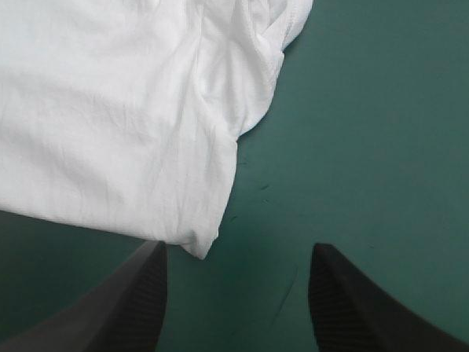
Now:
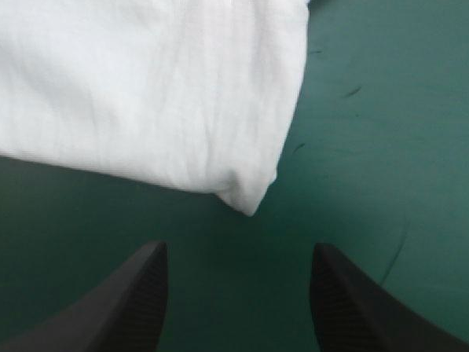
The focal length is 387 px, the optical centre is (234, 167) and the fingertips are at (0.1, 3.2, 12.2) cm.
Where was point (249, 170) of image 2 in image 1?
[202, 231]
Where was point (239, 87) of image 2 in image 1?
[198, 183]
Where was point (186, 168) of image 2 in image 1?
[165, 229]
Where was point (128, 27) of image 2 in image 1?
[133, 145]
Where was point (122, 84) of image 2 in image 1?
[127, 177]
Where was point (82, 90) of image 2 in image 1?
[101, 180]
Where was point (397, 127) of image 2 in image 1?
[289, 208]
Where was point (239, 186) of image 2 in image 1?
[196, 240]
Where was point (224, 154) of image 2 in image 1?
[188, 221]
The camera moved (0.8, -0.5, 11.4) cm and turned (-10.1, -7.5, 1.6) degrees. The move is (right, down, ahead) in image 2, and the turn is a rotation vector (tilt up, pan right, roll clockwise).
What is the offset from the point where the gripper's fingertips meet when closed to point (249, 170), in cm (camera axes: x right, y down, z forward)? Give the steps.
Match in image 1: (202, 231)
Lens distortion: small
With the camera's turn undone = (202, 231) rotated by (10.1, 7.5, -1.6) degrees = (254, 162)
Disparity in y = 162 − 170 = -8 px, too small to triangulate
Estimated depth ≈ 15.1 cm
Right of the camera = (x − centre x) × depth ÷ focal length = (249 − 234) × 15.1 ÷ 387 = 0.6 cm
Down from the camera = (y − centre y) × depth ÷ focal length = (170 − 167) × 15.1 ÷ 387 = 0.1 cm
Offset = (right, down, depth) − fingertips = (0.6, 0.1, 15.1) − (0.1, 3.2, 12.2) = (0.5, -3.1, 2.9) cm
Would the fingertips close on that exact spot? no
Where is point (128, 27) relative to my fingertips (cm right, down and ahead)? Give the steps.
Match in image 1: (133, 145)
Lens distortion: small
With the camera's turn undone = (133, 145) rotated by (10.1, 7.5, -1.6) degrees = (182, 79)
Disparity in x = 182 − 128 = 54 px
Pixels from centre = 182 − 234 = -52 px
Depth = (focal length × move right − pixels from centre × move ahead) ÷ disparity = (387 × 0.8 − (-52) × 11.4) ÷ 54 = (309.6 − (-592.8)) ÷ 54 = 902.4 ÷ 54 = 16.7 cm
Right of the camera = (x − centre x) × depth ÷ focal length = (128 − 234) × 16.7 ÷ 387 = -4.6 cm
Down from the camera = (y − centre y) × depth ÷ focal length = (27 − 167) × 16.7 ÷ 387 = -6.0 cm
Offset = (right, down, depth) − fingertips = (-4.6, -6.0, 16.7) − (0.1, 3.2, 12.2) = (-4.7, -9.2, 4.5) cm
Would the fingertips close on that exact spot? no
